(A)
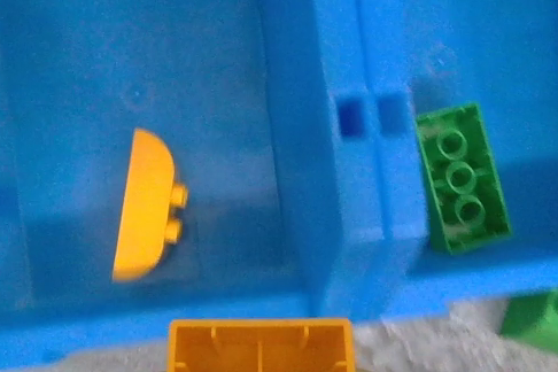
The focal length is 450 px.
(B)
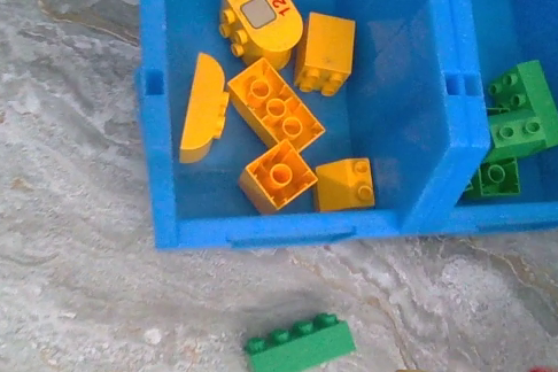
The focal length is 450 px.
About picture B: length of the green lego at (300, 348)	2.5 in
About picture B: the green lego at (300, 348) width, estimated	1.1 in
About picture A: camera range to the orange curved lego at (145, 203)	7.4 in
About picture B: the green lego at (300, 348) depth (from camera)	10.6 in
